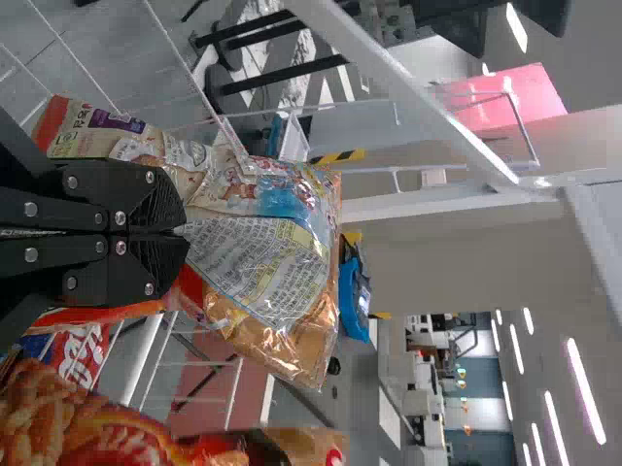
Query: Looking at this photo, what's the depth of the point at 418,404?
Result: 5.77 metres
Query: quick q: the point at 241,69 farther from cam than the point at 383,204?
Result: Yes
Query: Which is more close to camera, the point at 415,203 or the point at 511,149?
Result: The point at 415,203
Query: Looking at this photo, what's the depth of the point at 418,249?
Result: 1.82 metres
